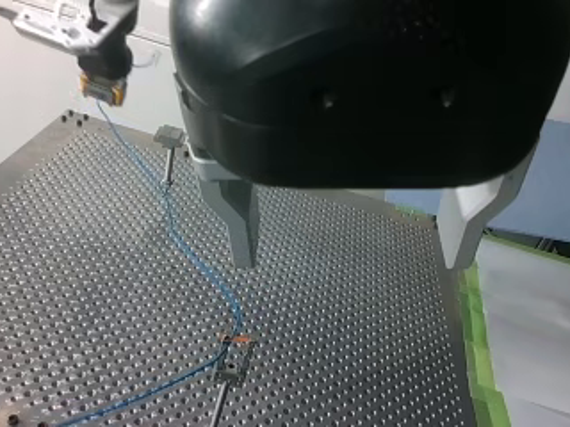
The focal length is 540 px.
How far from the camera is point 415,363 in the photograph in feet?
2.500

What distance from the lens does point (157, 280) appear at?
78.0 cm

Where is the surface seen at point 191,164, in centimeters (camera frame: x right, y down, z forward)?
(-18.1, -9.5, 106.6)

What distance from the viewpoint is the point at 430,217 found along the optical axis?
112.3 cm

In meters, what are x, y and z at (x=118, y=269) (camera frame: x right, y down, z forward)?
(-0.236, 0.080, 0.780)

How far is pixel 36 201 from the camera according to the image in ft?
2.819

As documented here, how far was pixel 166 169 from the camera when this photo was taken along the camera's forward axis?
0.982 m

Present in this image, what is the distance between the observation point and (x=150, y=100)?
1608 mm

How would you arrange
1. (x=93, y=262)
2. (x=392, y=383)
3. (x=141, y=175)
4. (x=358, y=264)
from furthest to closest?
1. (x=141, y=175)
2. (x=358, y=264)
3. (x=93, y=262)
4. (x=392, y=383)

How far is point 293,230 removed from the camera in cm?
96.2

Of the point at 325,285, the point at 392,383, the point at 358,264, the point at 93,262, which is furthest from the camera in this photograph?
the point at 358,264

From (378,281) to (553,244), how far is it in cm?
52.1

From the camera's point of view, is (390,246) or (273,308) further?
(390,246)

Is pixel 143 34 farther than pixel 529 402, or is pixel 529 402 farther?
pixel 143 34

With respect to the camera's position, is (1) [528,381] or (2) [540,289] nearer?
(1) [528,381]

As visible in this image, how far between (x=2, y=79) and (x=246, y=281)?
1213 millimetres

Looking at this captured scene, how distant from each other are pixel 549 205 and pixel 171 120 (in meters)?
1.058

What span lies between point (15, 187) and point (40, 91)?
87.1 centimetres

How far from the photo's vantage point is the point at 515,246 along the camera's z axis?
3.671 ft

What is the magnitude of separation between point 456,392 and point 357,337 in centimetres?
15.6

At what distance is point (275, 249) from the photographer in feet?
2.963

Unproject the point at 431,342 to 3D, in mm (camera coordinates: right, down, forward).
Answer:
(223, 196, 806)

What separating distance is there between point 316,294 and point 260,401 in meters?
0.224
